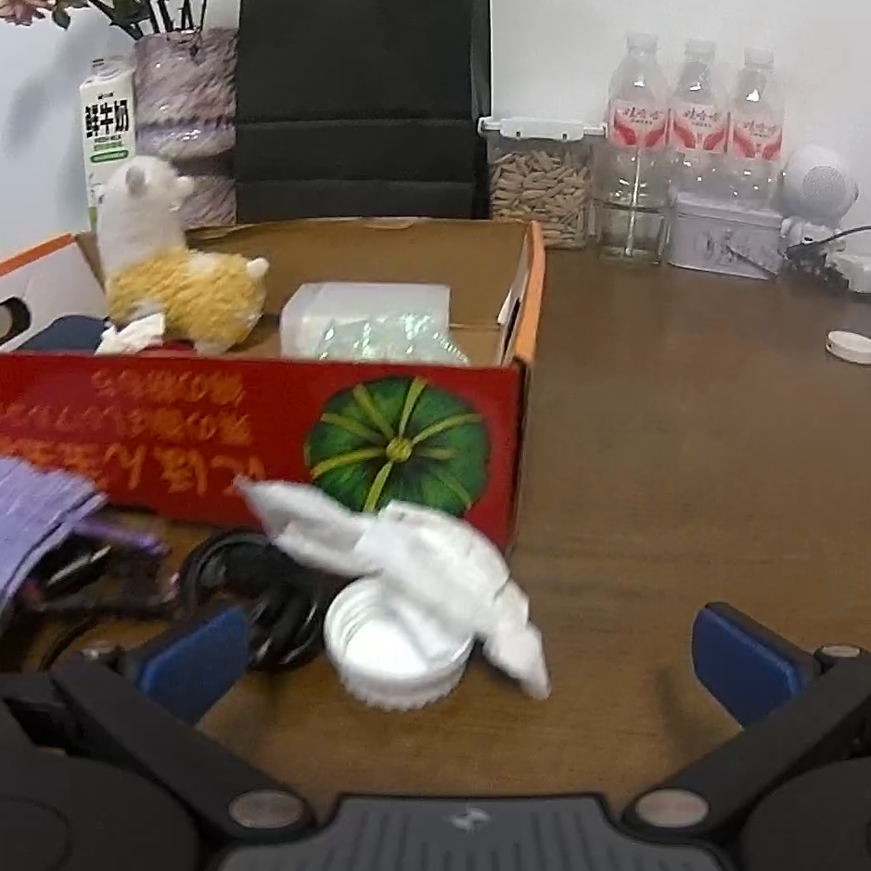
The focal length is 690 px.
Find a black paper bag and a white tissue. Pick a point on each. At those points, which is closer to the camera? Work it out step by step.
Black paper bag: at (365, 39), depth ~ 58.1 cm
White tissue: at (432, 558), depth ~ 18.3 cm
Compare the depths: 18.3 < 58.1
Closer to the camera: white tissue
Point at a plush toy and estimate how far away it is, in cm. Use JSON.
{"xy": [211, 299], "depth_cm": 37.1}
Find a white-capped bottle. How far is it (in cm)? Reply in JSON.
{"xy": [757, 119], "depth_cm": 61.1}
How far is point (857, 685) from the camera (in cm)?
7.7
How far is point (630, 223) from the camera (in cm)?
60.7
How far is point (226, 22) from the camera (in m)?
0.69
